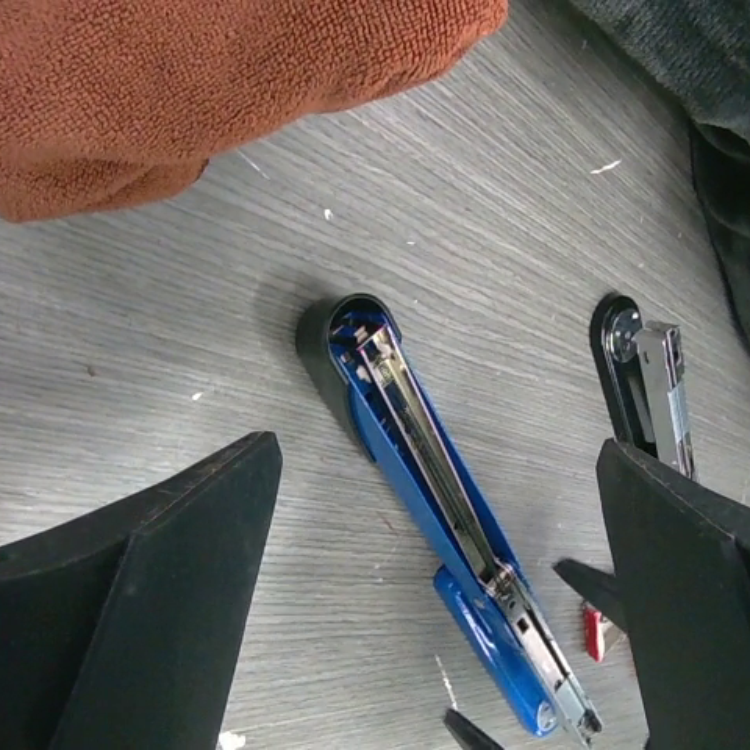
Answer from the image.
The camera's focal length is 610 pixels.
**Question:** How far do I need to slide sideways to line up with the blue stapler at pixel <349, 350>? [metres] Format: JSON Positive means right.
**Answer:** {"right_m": -0.028}

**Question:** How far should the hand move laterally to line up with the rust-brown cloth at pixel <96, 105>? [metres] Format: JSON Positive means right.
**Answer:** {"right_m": -0.061}

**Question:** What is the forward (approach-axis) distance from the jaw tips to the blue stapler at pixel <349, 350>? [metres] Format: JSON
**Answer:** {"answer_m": 0.046}

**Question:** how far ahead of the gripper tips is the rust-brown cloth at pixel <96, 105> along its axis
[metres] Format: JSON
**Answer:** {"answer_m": 0.025}

